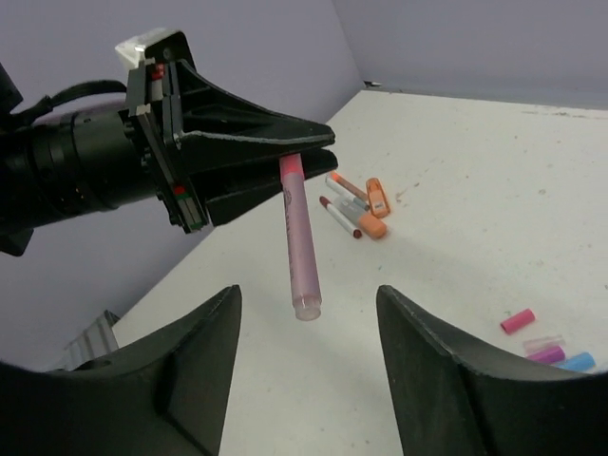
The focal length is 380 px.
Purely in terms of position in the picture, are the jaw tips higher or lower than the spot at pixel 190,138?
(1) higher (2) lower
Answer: 2
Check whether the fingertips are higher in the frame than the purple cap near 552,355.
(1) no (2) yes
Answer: 2
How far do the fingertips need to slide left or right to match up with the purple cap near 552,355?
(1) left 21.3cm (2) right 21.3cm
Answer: 2
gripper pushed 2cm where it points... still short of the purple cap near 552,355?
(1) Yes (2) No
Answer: 1
